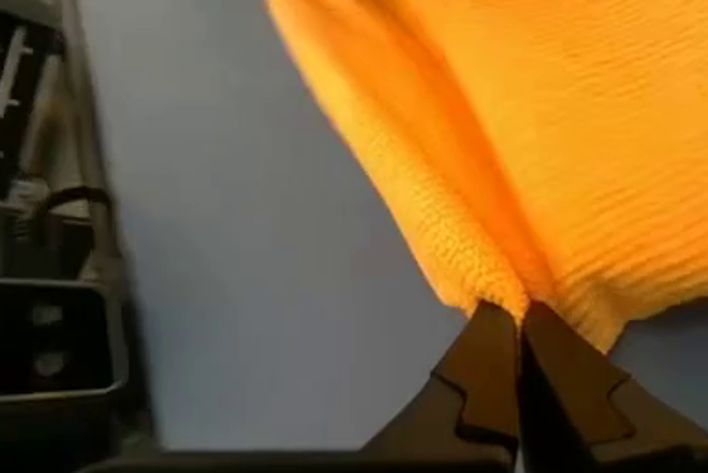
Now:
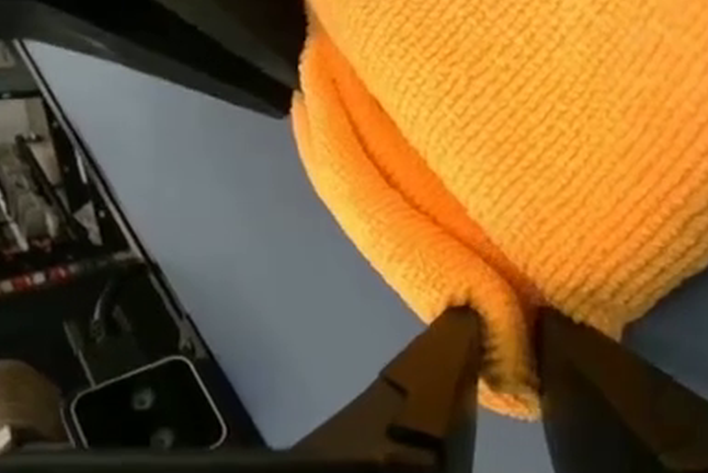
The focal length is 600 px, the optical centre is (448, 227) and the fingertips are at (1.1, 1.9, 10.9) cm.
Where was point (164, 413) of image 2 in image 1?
[61, 335]
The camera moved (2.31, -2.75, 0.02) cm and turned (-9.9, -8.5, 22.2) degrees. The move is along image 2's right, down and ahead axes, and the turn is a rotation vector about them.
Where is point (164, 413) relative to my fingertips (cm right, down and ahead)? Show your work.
Same point in image 1: (61, 335)
Lens distortion: small
With the camera's turn undone = (61, 335) rotated by (9.9, 8.5, -22.2) degrees = (227, 336)
Shift in y = 336 − 413 = -77 px
Pixels from centre = 336 − 227 = 109 px
Depth = (focal length × move down − pixels from centre × move ahead) / shift = (600 × (-2.75) − 109 × 0.02) / (-77) = (-1650 − 2.18) / (-77) = -1652.18 / (-77) = 21.5 cm
Right of the camera = (x − centre x) × depth / focal length = (164 − 448) × 21.5 / 600 = -10.2 cm
Down from the camera = (y − centre y) × depth / focal length = (413 − 227) × 21.5 / 600 = 6.7 cm
Offset = (right, down, depth) − fingertips = (-10.2, 6.7, 21.5) − (1.1, 1.9, 10.9) = (-11.3, 4.8, 10.6) cm
Would closing now pinch that exact spot? no
